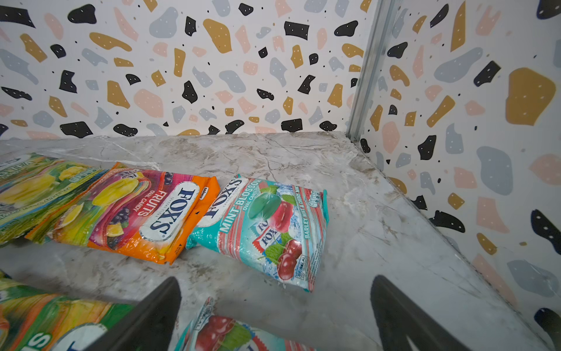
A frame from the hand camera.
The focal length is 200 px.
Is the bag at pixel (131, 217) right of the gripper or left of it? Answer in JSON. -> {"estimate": "left"}
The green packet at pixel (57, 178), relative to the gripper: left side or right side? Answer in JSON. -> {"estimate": "left"}
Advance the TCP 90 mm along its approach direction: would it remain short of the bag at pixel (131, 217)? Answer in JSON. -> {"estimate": true}
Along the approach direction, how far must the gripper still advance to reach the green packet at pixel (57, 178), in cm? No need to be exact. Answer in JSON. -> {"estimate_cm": 18}
